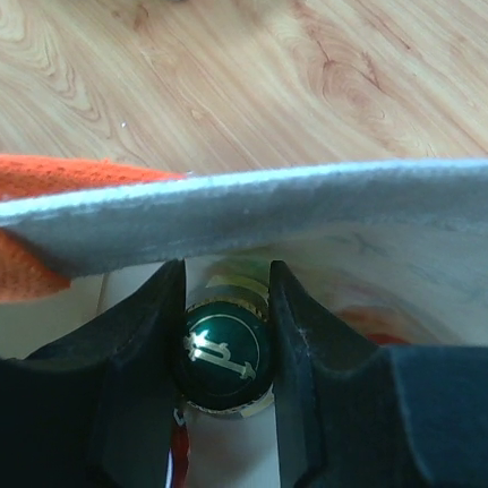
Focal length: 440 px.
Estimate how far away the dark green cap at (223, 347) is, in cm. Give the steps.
Real size ~ 2.8 cm
Endpoints: (223, 300), (223, 413)
Apparent size = 413 - 300 = 113 px
Distance from the camera = focal length * real size / apparent size = 440 * 2.8 / 113 = 10.9 cm
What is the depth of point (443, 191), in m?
0.09
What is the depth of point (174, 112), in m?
0.33
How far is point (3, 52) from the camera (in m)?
0.35
